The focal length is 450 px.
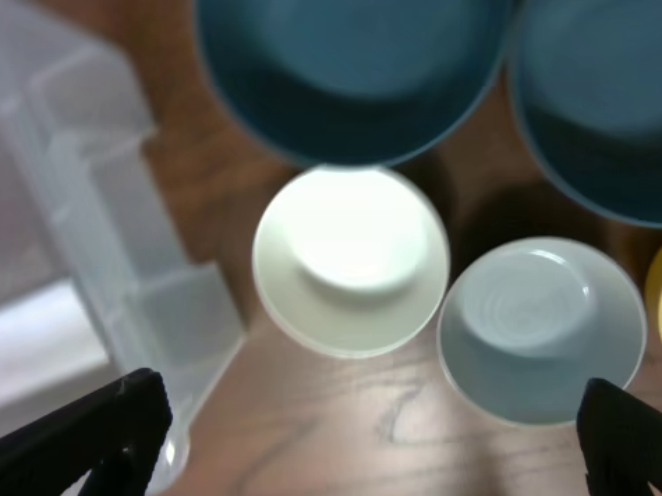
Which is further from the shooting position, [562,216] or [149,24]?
[149,24]

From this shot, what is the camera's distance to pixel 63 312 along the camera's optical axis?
0.372 m

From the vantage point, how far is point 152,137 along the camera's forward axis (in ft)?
1.099

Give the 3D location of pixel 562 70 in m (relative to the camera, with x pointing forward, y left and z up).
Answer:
(0.269, -0.144, 0.111)

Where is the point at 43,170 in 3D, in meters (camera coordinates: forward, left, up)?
(0.207, 0.125, 0.034)

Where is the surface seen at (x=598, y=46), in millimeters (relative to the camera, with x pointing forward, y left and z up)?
(262, -164, 123)

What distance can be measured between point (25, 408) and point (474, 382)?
374 mm

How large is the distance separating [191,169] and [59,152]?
11.6 centimetres

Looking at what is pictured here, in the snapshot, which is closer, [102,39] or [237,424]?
[102,39]

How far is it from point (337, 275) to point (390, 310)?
4.5 cm

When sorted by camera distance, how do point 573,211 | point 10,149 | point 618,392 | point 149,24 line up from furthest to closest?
point 10,149
point 149,24
point 573,211
point 618,392

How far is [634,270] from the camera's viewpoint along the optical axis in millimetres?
282

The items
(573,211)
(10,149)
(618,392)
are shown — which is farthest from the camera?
(10,149)

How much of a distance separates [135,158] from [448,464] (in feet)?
1.065

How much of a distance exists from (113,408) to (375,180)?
22.2cm

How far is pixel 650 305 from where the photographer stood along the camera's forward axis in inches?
10.59

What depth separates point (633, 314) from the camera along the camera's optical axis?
26.8 cm

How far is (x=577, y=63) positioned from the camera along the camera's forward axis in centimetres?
26.6

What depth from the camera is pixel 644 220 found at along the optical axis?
217mm

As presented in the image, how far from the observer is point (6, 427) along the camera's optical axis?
16.27 inches

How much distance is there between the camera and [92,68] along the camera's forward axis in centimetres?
32.8

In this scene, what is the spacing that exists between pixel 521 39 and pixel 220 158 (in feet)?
0.688
